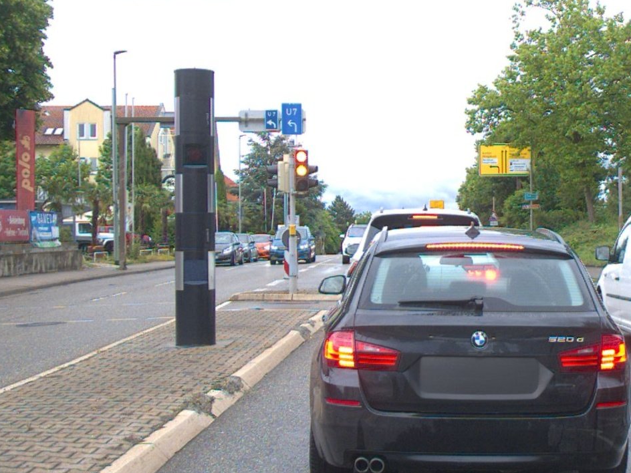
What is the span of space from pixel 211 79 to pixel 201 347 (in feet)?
9.54

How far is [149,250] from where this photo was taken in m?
56.4

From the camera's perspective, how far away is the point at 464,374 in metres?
5.37

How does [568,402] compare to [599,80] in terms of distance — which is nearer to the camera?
[568,402]

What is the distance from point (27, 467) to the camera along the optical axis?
21.2ft

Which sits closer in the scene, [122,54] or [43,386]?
[43,386]

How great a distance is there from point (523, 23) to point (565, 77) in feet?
14.2

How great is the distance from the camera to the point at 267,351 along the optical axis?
39.3 ft

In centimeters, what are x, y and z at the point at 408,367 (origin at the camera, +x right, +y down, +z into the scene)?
(47, 63, 542)

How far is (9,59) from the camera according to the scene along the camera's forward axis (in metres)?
38.9

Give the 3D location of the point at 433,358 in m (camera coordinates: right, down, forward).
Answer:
(0.59, 0.58, 5.36)

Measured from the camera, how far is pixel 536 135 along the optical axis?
58.4 metres

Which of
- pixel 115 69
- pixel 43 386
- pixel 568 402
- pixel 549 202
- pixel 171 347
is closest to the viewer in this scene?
pixel 568 402

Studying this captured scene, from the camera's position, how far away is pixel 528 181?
64912 millimetres

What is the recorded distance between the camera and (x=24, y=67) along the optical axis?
132 ft

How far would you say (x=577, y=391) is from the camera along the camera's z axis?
5326 millimetres

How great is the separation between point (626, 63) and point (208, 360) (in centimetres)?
4536

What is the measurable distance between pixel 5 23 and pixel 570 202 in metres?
31.7

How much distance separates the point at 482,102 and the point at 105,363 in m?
47.0

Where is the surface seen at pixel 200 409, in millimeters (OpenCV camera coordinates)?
(-860, 1252, 8370)

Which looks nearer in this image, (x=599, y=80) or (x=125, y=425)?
(x=125, y=425)

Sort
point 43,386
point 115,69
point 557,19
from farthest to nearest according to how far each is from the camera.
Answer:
point 557,19 → point 115,69 → point 43,386

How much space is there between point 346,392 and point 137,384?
450 centimetres
